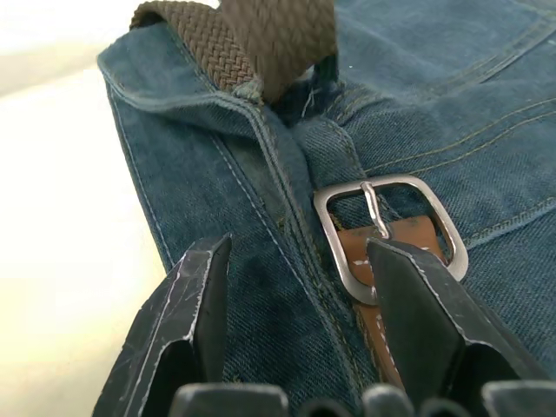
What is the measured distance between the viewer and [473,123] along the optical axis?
149 mm

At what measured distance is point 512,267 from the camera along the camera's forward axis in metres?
0.113

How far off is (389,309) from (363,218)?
0.039m

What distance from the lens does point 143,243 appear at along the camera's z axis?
0.137 meters

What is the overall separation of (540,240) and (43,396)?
6.78 inches

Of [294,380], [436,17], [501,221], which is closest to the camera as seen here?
[294,380]

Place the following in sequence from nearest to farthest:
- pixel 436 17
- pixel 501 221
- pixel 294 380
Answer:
pixel 294 380, pixel 501 221, pixel 436 17

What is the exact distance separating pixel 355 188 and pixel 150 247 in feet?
0.269

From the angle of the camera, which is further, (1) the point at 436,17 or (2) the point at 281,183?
(1) the point at 436,17

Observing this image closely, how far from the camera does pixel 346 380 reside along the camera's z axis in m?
0.094

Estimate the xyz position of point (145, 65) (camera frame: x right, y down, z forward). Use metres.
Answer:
(-0.057, -0.062, 0.145)

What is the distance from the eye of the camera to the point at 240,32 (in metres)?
0.135

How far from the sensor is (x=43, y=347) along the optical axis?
11.4 cm

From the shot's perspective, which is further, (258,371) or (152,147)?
(152,147)

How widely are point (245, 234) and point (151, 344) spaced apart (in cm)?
6.2

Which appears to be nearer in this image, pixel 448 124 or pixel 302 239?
pixel 302 239

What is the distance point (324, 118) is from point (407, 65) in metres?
0.063

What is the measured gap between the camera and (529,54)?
0.610 feet

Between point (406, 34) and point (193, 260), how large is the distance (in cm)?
18.9

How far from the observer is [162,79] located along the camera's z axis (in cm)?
14.0

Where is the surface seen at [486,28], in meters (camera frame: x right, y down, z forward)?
(0.122, -0.108, 0.198)

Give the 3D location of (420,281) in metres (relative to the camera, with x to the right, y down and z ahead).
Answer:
(0.029, 0.015, 0.071)

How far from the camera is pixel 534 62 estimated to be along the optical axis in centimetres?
18.2
